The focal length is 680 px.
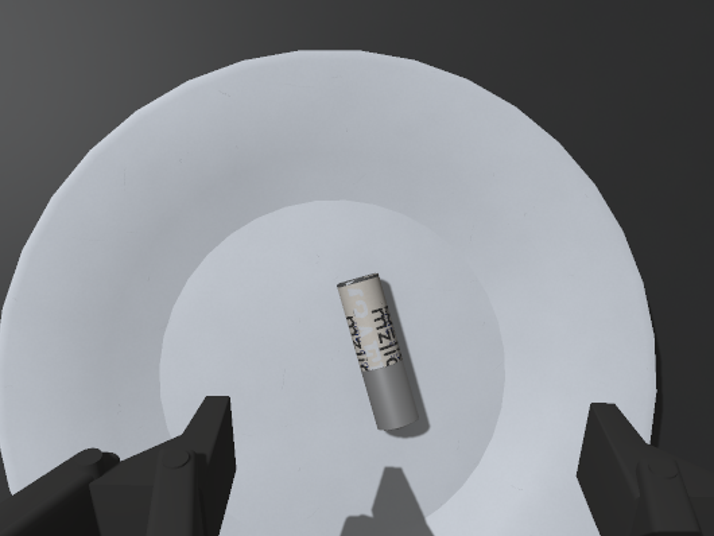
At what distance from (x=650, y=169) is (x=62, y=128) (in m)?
0.205

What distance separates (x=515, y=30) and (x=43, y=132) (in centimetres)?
16.5

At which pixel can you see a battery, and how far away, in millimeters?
(377, 352), 217 millimeters

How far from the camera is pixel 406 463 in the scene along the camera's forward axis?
0.760ft

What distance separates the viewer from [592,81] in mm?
248

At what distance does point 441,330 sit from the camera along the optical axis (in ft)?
0.769

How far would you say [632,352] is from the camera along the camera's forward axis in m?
0.223

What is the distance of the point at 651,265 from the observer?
0.814ft

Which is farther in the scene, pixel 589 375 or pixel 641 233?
pixel 641 233

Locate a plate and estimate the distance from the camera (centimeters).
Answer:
[256,317], 22.8 centimeters

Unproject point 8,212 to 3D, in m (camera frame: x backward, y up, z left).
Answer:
(-0.224, 0.018, 0.114)

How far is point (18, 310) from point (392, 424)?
11.9 cm

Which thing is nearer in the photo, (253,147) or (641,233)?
(253,147)

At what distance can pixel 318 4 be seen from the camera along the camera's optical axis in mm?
238

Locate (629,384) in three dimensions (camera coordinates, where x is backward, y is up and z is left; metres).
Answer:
(-0.224, -0.038, -0.090)

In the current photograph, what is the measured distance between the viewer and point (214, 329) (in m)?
0.226

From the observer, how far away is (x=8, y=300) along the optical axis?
20.0cm
